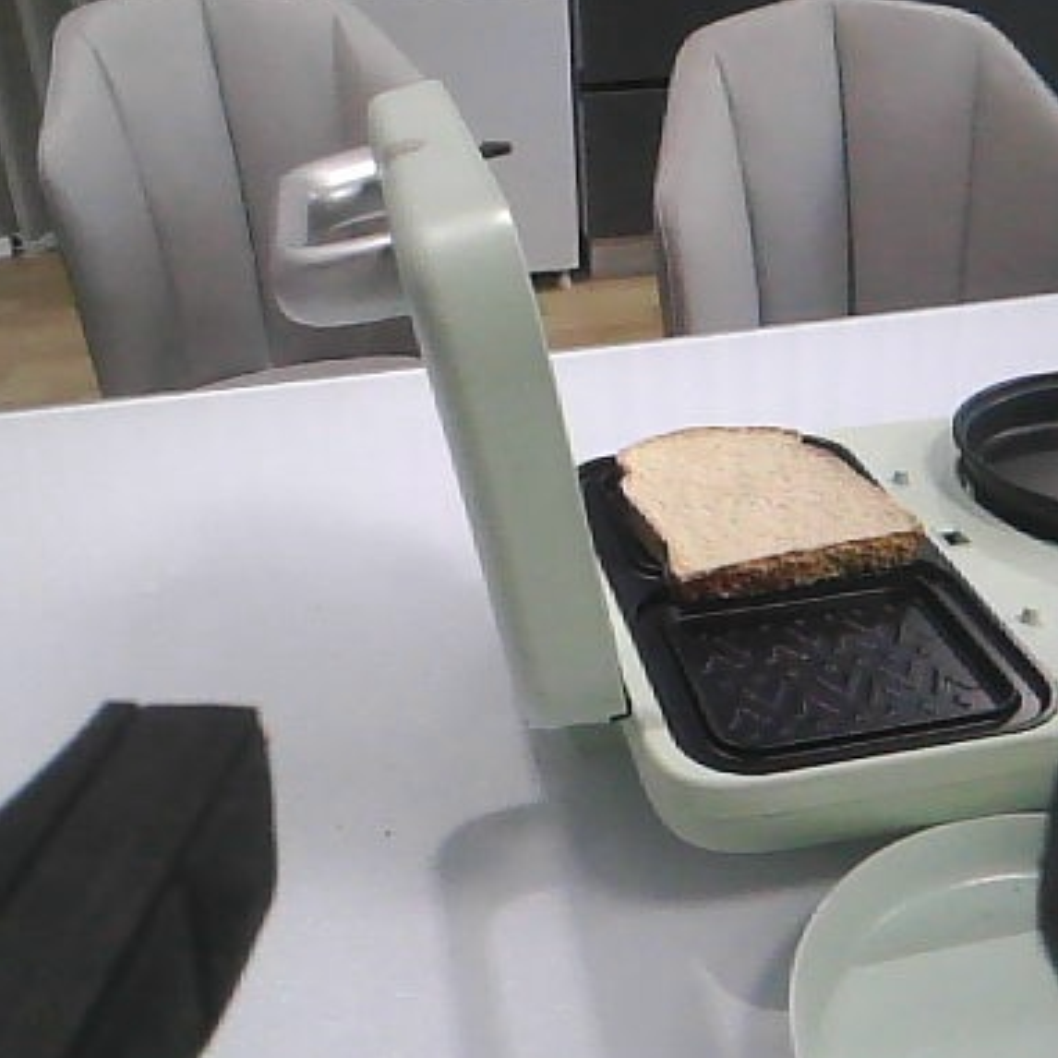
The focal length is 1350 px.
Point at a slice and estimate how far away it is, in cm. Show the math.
Location: (746, 510)
Edges: (638, 523), (876, 487)
Apparent size = sqrt((876 - 638)^2 + (523 - 487)^2) = 241 px
Real size ≈ 10.5 cm
Distance = focal length * real size / apparent size = 1350 * 10.5 / 241 = 58.8 cm
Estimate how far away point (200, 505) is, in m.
0.74
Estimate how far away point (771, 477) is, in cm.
59.8
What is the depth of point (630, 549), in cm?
56.9
